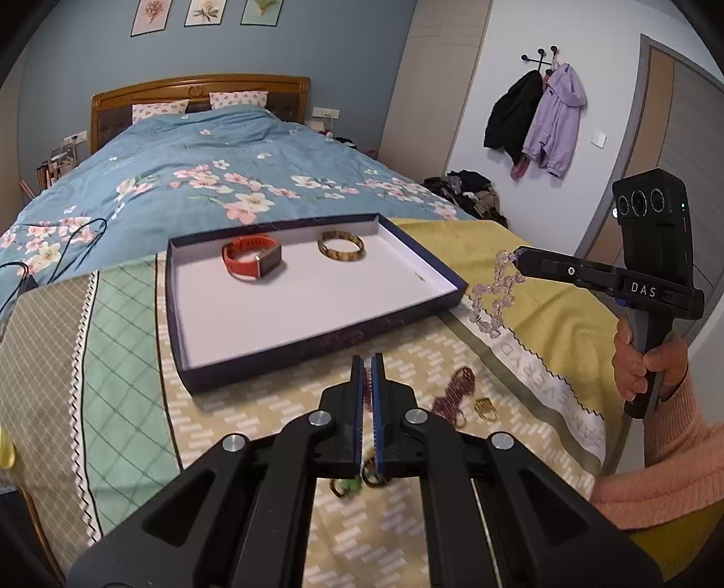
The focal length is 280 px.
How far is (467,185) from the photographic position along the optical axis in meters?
1.662

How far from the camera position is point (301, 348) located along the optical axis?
203 millimetres

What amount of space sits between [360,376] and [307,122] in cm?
253.1

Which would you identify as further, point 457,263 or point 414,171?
point 414,171

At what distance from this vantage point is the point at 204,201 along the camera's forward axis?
0.495 meters

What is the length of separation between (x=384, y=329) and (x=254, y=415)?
13.8cm

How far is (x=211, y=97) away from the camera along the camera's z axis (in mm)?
1415

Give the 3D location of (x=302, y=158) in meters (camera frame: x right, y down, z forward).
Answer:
(-0.271, -0.572, 1.082)

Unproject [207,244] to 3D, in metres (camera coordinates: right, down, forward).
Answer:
(-0.185, -0.055, 0.288)

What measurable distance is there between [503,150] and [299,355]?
6.373 feet

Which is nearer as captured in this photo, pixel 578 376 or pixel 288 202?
pixel 578 376

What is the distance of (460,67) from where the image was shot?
1.559 meters

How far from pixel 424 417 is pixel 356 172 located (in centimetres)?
111.5

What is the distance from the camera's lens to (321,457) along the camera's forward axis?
6.8 centimetres

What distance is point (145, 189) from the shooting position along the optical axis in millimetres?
503

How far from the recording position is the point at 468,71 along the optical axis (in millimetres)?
1524

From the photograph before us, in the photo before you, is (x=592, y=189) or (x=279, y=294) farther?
(x=592, y=189)

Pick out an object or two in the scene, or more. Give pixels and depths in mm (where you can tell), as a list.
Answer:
- mottled amber bangle (340, 245)
- clear crystal bead bracelet (495, 294)
- bedspread (253, 406): 177 mm
- orange smartwatch (251, 263): 268 mm
- bunched dark purple bead bracelet (454, 391)
- small gold ring (486, 406)
